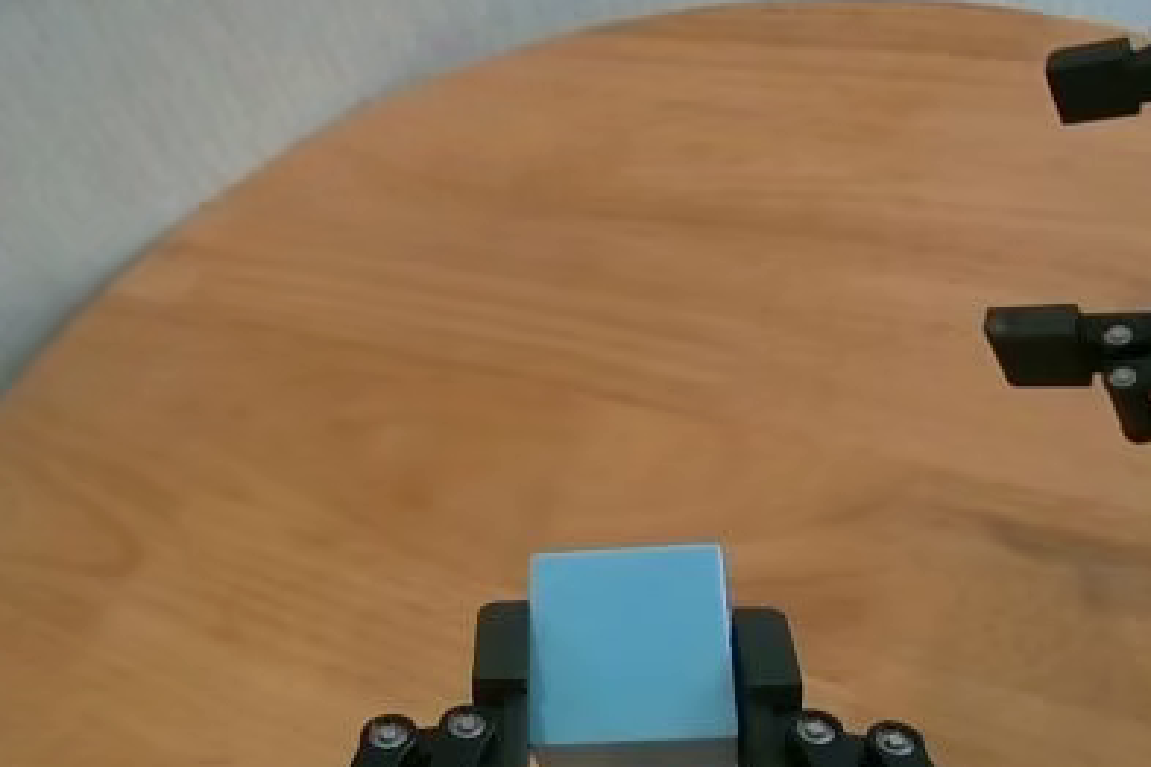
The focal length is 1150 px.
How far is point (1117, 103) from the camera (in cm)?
27.2
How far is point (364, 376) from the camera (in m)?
0.431
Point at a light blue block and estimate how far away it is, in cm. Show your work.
Position in the image: (628, 668)
Opposite edges: (532, 679), (734, 672)
Size in the image = sqrt((734 - 532)^2 + (679 - 672)^2) = 202 px
Actual size: about 2.8 cm
Depth = focal length * actual size / size in the image = 1150 * 2.8 / 202 = 15.9 cm
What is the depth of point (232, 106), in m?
0.505
